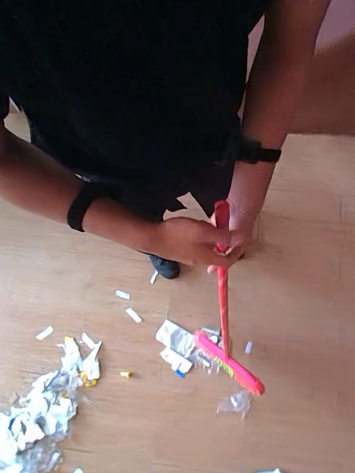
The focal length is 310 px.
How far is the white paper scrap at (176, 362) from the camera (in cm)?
138.9
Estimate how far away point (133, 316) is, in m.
1.534
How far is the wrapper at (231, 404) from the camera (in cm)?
140.3
